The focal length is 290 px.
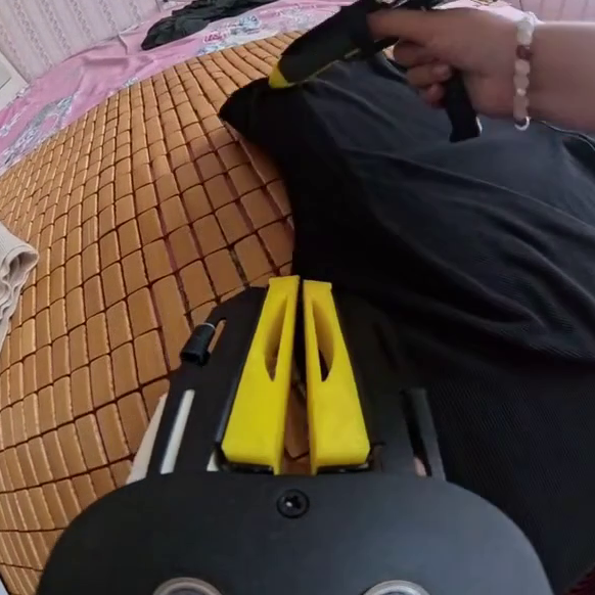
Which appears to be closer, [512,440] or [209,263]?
[512,440]

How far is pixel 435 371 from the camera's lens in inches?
6.66

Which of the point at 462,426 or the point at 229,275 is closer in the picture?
the point at 462,426

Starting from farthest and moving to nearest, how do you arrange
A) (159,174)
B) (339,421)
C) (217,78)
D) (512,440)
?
1. (217,78)
2. (159,174)
3. (512,440)
4. (339,421)

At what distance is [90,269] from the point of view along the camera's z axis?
24.3 cm

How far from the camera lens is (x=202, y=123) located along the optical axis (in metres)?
0.318

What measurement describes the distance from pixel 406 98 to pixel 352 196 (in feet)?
0.681

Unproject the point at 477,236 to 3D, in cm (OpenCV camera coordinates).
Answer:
(14.8, -4.8, 20.5)

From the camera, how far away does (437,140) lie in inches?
10.15

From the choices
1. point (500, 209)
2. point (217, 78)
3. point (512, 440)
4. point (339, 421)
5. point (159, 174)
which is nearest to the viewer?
point (339, 421)

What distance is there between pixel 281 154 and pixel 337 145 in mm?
60

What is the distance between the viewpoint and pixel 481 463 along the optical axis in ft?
0.466

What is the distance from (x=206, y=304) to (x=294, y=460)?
0.418 ft

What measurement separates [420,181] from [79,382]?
0.347m

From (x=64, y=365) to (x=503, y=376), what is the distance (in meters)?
0.349

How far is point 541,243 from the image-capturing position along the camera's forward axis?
19.6 cm

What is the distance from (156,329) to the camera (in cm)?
21.0

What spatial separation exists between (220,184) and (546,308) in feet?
1.015

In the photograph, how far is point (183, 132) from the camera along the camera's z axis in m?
0.317

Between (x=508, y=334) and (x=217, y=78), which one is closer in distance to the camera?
(x=508, y=334)

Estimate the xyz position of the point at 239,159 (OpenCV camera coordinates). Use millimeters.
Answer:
(-61, -141, 274)

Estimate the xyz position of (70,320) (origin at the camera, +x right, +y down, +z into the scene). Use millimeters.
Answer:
(-216, 25, 224)

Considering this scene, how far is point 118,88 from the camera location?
1.473 feet
